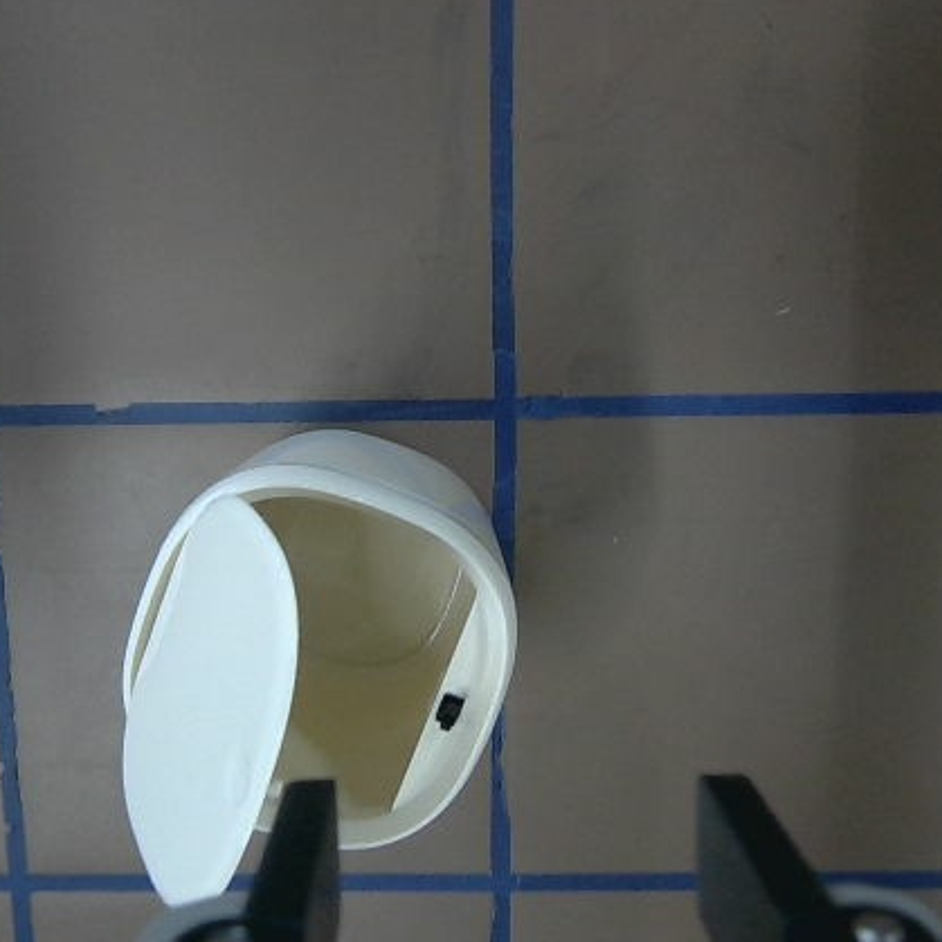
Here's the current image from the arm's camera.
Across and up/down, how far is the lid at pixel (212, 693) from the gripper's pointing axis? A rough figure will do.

Left 8 centimeters and down 3 centimeters.

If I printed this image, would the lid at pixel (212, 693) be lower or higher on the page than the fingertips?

Higher.

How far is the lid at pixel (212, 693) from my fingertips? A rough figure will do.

About 17 centimeters.

